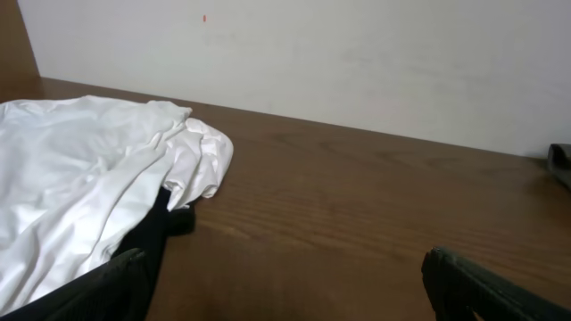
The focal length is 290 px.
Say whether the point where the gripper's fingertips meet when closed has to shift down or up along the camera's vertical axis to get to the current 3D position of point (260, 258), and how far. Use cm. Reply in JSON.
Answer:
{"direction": "down", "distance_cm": 6.7}

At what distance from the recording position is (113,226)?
0.919ft

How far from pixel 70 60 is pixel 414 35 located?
0.687 meters

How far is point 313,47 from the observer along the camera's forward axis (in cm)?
54.9

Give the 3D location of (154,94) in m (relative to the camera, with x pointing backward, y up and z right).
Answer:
(-0.619, 0.142, -0.286)

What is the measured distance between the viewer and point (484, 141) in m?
0.621

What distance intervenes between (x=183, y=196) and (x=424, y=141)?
51.4cm

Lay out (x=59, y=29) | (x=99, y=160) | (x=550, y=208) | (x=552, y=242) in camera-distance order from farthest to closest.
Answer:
(x=59, y=29) > (x=550, y=208) > (x=552, y=242) > (x=99, y=160)

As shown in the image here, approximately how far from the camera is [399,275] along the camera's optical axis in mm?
308

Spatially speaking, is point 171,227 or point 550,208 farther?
point 550,208

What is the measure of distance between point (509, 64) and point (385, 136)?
259mm

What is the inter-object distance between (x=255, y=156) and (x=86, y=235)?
255 millimetres

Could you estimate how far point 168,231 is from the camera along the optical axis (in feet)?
0.999

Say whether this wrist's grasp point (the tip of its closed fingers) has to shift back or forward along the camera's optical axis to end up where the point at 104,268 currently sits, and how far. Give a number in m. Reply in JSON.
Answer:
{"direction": "back", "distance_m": 0.020}

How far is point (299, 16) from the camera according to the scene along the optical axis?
0.523 meters

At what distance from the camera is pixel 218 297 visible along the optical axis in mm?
258

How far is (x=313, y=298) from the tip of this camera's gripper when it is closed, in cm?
20.1

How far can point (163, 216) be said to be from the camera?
310mm

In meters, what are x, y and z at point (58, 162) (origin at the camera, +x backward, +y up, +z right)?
(-0.329, -0.002, -0.263)

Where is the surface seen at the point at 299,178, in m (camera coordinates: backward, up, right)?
(-0.433, -0.027, 0.017)

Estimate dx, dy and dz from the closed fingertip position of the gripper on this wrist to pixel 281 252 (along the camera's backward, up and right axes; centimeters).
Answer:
(-21.6, -6.5, -0.6)

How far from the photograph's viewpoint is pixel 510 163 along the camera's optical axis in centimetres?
59.3

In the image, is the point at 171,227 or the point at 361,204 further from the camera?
the point at 361,204

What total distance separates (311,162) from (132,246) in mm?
288

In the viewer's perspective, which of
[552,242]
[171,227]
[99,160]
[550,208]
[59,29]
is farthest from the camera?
[59,29]

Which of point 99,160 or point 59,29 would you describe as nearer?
point 99,160

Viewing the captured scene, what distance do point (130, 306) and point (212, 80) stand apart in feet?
1.843
